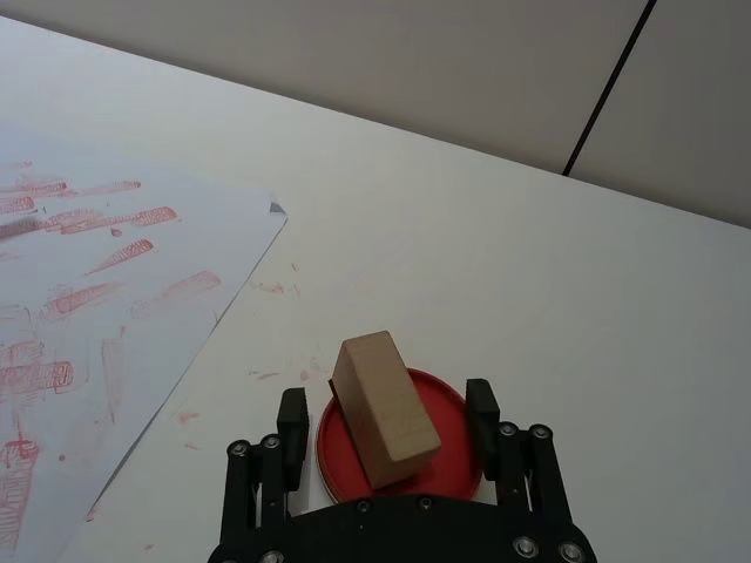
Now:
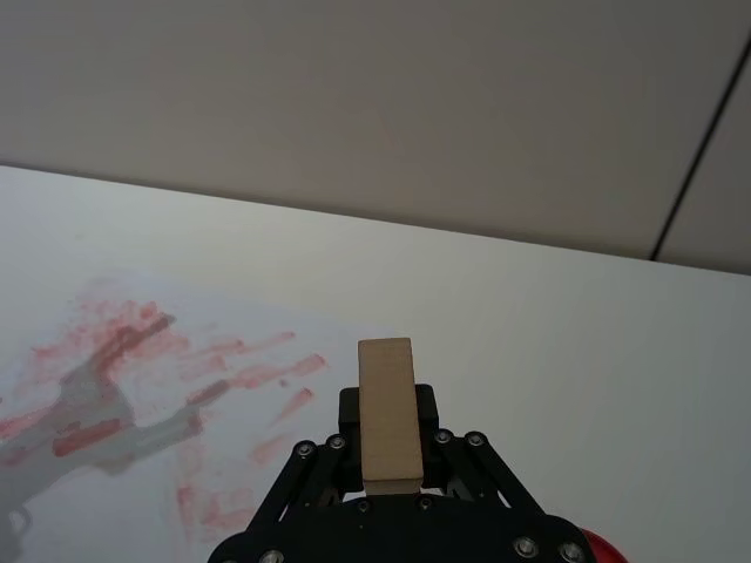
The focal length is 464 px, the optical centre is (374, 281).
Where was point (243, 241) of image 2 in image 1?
[95, 86]
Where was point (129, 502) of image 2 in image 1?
out of view
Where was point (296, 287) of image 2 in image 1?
[154, 139]
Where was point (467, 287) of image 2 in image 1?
[361, 164]
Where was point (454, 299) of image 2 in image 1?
[344, 173]
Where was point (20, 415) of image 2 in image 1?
out of view
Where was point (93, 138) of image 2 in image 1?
out of view
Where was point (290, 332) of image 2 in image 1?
[136, 181]
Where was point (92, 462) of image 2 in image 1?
out of view
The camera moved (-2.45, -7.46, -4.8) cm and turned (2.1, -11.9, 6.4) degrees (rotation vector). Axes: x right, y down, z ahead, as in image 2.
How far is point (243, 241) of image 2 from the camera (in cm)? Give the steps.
Match in image 1: (95, 86)
Lens distortion: small
With the camera's turn undone = (95, 86) rotated by (-2.1, 11.9, -6.4) degrees = (199, 147)
Parallax in y = 147 - 241 = -94 px
Pixels from centre = 147 - 281 = -134 px
Depth = (focal length * move down - pixels from centre * move ahead) / parallax = (464 * (-7.46) - (-134) * (-4.8)) / (-94) = (-3461.44 - 643.2) / (-94) = -4104.64 / (-94) = 43.7 cm
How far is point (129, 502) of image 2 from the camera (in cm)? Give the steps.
Match in image 1: out of view, so can't triangulate
Estimated depth ≈ 27.1 cm
